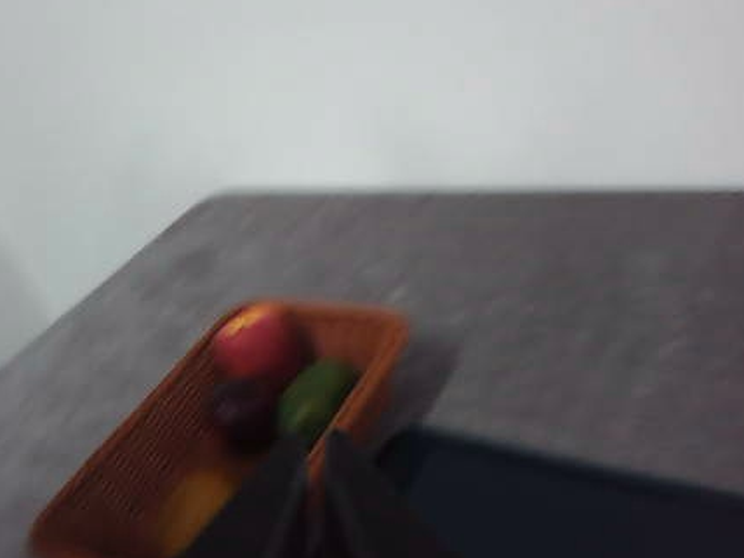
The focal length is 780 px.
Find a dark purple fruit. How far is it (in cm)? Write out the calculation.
Pixel: (245, 404)
Edges: (244, 379), (244, 449)
Apparent span = 449 − 379 = 70 px
Real span ≈ 5.3 cm
Depth = focal length × real span ÷ apparent span = 780 × 5.3 ÷ 70 = 59.1 cm
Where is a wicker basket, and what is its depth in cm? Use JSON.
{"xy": [94, 532], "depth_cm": 59.0}
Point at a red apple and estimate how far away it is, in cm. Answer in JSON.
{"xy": [259, 343], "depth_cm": 64.2}
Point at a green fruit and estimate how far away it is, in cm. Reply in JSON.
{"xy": [310, 402], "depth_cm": 58.1}
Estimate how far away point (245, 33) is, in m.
0.93
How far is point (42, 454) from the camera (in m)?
0.74
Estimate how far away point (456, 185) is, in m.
0.91
